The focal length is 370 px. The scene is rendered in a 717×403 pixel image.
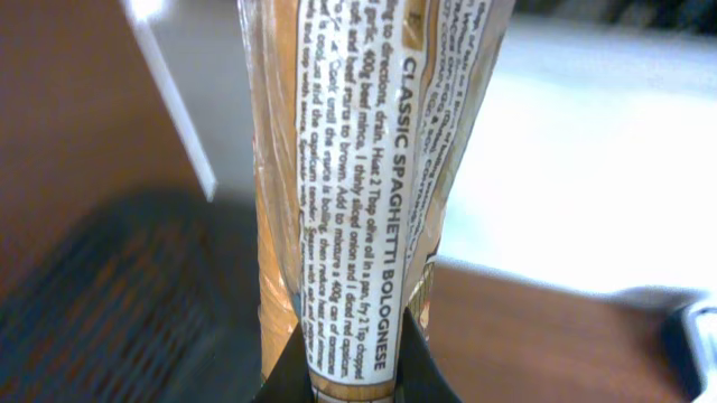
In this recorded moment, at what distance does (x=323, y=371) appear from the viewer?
0.200 ft

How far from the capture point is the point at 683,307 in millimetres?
530

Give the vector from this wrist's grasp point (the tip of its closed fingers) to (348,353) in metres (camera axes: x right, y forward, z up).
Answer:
(-0.001, -0.033, 0.008)

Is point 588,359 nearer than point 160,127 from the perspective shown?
Yes

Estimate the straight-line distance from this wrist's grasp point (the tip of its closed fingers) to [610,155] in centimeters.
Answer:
41.4

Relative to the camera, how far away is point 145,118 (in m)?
0.625

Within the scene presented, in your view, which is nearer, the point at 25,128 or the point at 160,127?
the point at 25,128

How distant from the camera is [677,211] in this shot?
42.3 cm

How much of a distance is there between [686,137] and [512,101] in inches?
6.83

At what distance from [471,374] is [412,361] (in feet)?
1.663

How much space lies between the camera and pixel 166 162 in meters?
0.634

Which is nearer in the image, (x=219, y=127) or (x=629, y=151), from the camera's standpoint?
(x=629, y=151)

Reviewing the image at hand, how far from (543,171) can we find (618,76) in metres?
0.127

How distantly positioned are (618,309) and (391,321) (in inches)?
25.90

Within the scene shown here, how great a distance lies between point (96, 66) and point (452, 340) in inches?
28.07

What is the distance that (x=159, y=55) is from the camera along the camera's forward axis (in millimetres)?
487

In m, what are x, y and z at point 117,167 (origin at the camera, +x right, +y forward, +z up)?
(-0.397, 0.588, 0.057)

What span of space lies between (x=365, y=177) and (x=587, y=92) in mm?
387

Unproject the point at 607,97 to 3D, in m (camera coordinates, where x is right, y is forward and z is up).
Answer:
(0.241, 0.352, 0.102)

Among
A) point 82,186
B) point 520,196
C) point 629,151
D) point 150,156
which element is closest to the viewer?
point 629,151

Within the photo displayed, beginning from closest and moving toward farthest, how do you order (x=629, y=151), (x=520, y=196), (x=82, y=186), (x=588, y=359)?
(x=629, y=151)
(x=520, y=196)
(x=588, y=359)
(x=82, y=186)

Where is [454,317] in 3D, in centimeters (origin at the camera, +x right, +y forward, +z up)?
(14.3, 55.4, -17.6)

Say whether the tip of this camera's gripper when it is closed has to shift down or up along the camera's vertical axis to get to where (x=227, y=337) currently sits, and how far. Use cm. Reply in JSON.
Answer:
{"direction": "down", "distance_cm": 14.6}

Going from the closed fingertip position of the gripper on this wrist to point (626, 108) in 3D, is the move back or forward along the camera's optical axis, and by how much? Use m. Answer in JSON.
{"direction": "forward", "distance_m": 0.259}

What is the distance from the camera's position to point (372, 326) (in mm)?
61

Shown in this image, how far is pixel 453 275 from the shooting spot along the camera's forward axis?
599mm

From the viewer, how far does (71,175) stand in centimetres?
55.2
